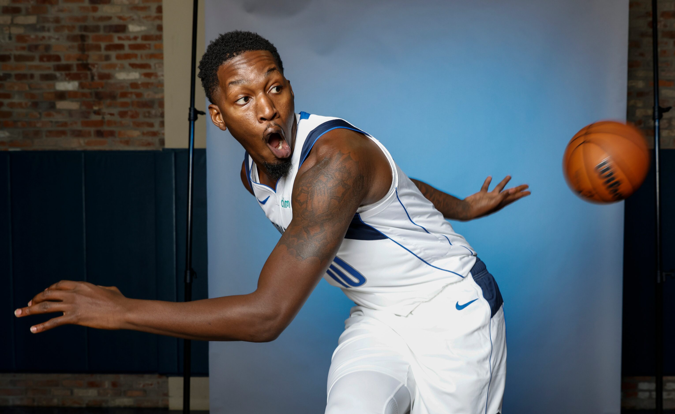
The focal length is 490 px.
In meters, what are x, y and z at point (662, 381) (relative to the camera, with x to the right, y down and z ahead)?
(1.94, 1.04, 2.89)

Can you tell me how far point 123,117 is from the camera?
3.52 metres

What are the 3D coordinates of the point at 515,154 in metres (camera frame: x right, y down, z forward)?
(1.07, -0.31, 2.92)

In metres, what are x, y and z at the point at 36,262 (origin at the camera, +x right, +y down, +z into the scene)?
(-2.16, 0.40, 3.49)

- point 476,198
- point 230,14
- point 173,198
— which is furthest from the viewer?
point 173,198

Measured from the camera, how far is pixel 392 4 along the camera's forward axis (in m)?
2.90

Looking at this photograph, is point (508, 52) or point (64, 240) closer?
point (508, 52)

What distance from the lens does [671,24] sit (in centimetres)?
338

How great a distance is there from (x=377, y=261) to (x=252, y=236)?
1.52m

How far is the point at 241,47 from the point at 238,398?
2.25 m

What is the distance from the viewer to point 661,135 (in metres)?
3.36

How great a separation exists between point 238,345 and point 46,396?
66.6 inches

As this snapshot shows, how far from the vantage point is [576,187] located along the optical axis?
1866 mm

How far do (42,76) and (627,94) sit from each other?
4182mm

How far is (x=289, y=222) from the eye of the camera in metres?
1.61

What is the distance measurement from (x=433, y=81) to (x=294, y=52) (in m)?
0.85

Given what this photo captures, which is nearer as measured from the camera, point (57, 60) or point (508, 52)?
point (508, 52)

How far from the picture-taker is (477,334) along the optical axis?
64.9 inches

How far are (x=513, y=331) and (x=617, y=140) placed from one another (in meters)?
1.54

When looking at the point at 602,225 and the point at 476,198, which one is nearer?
the point at 476,198

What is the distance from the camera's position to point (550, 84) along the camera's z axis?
2.89 meters

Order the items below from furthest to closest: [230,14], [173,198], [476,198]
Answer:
1. [173,198]
2. [230,14]
3. [476,198]

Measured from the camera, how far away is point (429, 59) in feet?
9.59
